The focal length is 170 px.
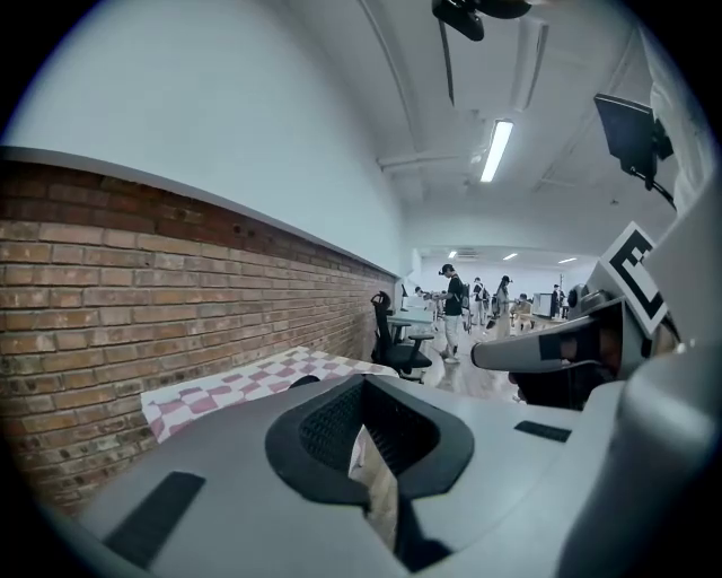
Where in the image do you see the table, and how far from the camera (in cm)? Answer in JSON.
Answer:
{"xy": [243, 387], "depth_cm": 50.1}

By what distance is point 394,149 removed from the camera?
2025 millimetres

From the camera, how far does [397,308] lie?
11.123 feet

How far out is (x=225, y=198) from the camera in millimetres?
452

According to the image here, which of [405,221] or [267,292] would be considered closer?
[267,292]

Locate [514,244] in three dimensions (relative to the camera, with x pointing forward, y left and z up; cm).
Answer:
(263.0, -300.5, 89.9)

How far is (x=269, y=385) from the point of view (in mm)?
552

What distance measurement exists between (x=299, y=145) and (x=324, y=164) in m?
0.24

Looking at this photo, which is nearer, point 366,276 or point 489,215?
point 366,276

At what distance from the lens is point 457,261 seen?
5.29 m

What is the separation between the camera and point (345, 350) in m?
1.61

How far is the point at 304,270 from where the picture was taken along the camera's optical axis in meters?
1.06

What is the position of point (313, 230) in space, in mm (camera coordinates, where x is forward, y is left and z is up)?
(910, 276, 334)

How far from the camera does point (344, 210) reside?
1225 millimetres

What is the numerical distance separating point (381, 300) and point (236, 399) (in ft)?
4.72

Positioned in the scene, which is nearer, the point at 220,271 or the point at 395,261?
the point at 220,271

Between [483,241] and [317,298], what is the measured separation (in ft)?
11.03

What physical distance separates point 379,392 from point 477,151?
259.4 centimetres
